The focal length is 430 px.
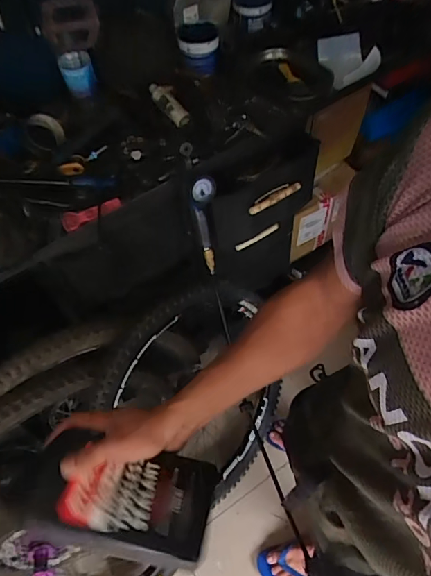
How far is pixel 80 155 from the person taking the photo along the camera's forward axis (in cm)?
94.5

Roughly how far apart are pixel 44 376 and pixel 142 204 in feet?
1.401

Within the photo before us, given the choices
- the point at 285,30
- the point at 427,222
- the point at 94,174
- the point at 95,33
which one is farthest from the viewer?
the point at 285,30

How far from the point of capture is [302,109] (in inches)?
38.90

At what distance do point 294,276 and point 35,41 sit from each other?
1.149 m

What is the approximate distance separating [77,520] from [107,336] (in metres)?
0.562

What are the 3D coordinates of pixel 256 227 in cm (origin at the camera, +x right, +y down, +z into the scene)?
(10.2, -14.8, 107.2)

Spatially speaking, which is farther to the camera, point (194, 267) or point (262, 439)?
point (262, 439)

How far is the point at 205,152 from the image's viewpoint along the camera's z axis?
2.942ft

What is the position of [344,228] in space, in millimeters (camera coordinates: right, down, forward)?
(122, -56, 410)

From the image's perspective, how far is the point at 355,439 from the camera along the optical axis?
405 mm

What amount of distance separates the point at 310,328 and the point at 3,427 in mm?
678

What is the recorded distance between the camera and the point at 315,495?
1.785ft

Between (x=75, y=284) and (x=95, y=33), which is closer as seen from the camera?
(x=95, y=33)

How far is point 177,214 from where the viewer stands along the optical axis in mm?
937

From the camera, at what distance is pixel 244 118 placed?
953 millimetres

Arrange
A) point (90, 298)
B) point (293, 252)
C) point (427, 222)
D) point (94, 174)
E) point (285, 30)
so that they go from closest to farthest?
point (427, 222) < point (94, 174) < point (90, 298) < point (285, 30) < point (293, 252)

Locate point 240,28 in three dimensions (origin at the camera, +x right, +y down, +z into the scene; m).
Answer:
(0.064, -0.656, 1.101)

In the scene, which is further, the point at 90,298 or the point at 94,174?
the point at 90,298

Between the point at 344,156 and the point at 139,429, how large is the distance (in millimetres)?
1135

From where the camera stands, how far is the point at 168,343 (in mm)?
1169

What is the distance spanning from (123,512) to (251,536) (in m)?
1.013

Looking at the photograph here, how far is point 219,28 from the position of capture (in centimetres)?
111.9
